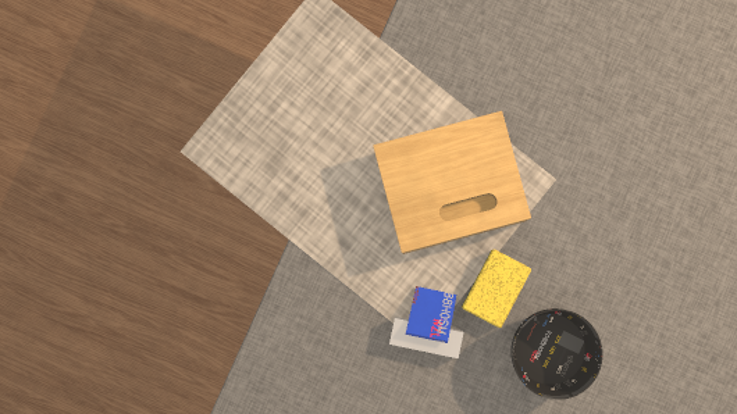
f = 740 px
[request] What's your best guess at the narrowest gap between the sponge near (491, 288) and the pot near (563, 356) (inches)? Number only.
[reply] 0.8
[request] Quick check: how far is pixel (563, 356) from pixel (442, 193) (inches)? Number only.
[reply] 11.0
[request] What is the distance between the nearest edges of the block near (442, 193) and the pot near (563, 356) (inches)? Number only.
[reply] 4.7
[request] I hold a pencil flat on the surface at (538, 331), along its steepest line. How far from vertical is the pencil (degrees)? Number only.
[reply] 90
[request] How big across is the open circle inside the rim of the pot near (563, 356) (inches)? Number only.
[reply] 4.4
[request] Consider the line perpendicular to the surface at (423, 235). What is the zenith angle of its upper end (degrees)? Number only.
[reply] 0
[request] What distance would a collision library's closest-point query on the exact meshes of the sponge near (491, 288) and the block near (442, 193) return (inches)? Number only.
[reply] 1.0
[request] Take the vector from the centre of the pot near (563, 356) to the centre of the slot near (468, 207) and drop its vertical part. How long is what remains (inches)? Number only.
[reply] 8.7
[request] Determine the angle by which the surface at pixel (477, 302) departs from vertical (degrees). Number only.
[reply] 89
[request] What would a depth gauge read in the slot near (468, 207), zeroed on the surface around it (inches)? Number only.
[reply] 0.7
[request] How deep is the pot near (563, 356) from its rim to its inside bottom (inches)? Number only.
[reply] 2.5
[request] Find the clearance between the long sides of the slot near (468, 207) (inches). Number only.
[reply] 0.9
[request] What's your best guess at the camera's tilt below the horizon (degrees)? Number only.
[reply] 83
